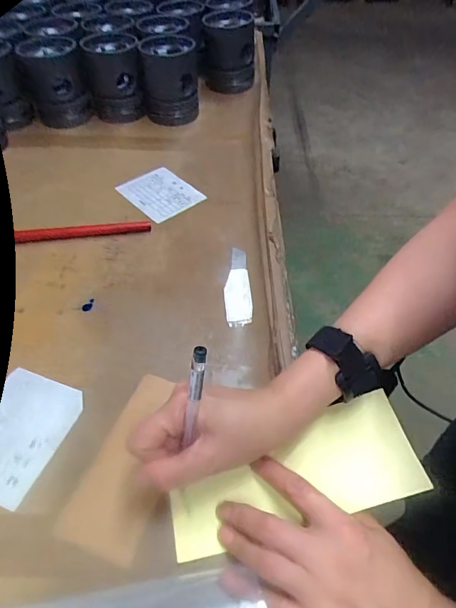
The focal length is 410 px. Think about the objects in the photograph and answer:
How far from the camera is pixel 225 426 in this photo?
0.961 ft

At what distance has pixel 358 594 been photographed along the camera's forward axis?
0.840 ft

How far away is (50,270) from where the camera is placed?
0.488 m

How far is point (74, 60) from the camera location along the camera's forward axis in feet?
2.301

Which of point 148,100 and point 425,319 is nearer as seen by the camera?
point 425,319

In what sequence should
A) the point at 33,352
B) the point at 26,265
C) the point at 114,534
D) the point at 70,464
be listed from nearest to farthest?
the point at 114,534 < the point at 70,464 < the point at 33,352 < the point at 26,265

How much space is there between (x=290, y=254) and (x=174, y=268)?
157.4 cm

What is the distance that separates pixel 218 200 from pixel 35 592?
0.470 metres

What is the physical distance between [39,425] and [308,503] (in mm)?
235

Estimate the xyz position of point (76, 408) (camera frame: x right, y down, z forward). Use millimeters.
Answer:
(-137, 94, 371)

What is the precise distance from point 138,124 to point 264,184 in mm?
301

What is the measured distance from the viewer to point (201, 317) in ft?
1.447

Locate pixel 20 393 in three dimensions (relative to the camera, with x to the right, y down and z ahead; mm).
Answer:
(-191, 83, 380)

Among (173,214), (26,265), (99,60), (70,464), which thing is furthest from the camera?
(99,60)

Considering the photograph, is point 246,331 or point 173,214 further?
point 173,214

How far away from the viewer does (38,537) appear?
30.5cm

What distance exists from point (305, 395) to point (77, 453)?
19.6 centimetres

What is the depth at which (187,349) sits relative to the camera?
0.413m

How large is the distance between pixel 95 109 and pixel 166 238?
0.399 meters

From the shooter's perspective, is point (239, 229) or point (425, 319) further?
point (239, 229)

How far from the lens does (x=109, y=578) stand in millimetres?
285

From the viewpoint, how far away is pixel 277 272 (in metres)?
0.489

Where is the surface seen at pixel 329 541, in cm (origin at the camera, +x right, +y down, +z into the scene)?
(6.7, 15.5, 27.0)
